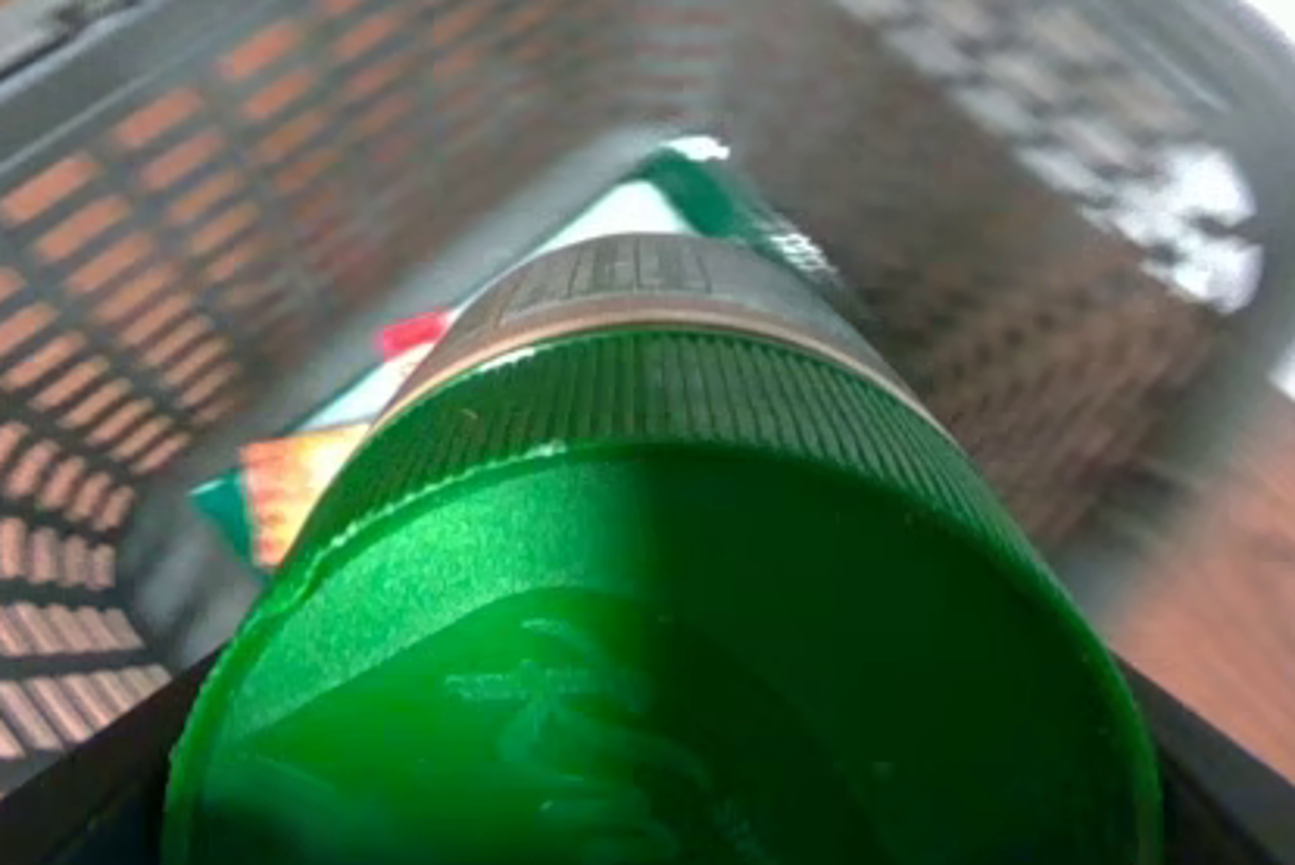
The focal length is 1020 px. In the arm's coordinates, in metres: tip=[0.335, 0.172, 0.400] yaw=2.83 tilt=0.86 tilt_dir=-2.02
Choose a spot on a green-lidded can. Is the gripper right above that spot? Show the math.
Green-lidded can: pixel (666, 641)
Going straight down, the gripper lands at: (630, 683)
Gap right in the picture ≈ -0.003 m
Gap up in the picture ≈ 0.001 m
Picture right, in the arm's axes = (cos(yaw), sin(yaw)) = (cos(2.83), sin(2.83)) = (-0.952, 0.307)
Picture up, in the arm's axes = (-sin(yaw), cos(yaw)) = (-0.307, -0.952)
Move = gap right * picture right + gap up * picture up = -0.003 * (-0.952, 0.307) + 0.001 * (-0.307, -0.952) = (0.003, -0.002) m
New position = tip + move = (0.335, 0.172) + (0.003, -0.002) = (0.338, 0.170) m
Distance to move = sqrt(0.003^2 + (-0.002)^2) = 0.004 m
Lined up (within 0.02 m)? 0.004 < 0.02, so yes
